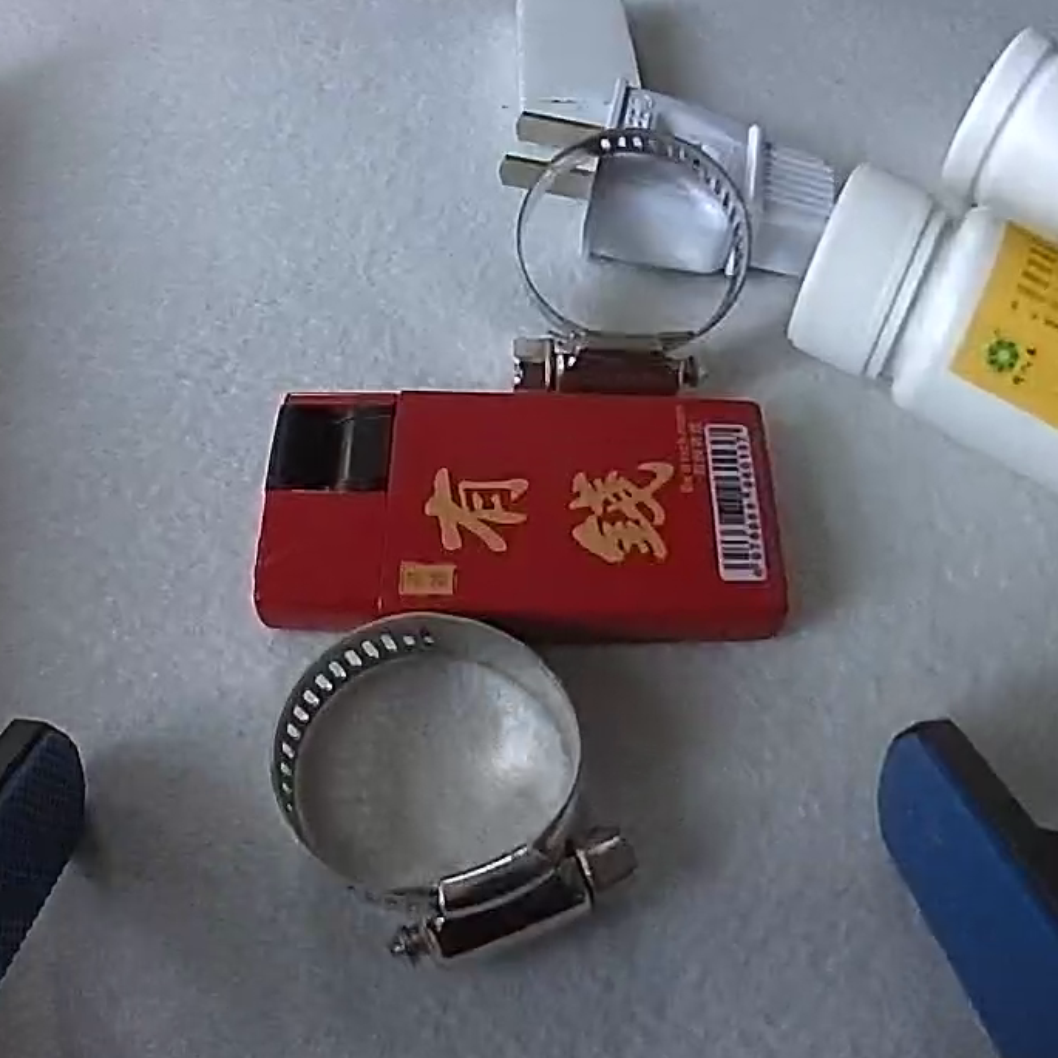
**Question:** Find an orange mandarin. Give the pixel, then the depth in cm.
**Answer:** I don't see any orange mandarin in this image.

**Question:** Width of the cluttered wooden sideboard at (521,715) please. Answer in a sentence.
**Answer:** This photo doesn't show any cluttered wooden sideboard.

**Question:** Point to a white adapter, then give the depth in cm.
**Answer:** (581,54), 17.5 cm

**Question:** The steel hose clamp at (442,780) less wide than 9 cm?
**Answer:** Yes

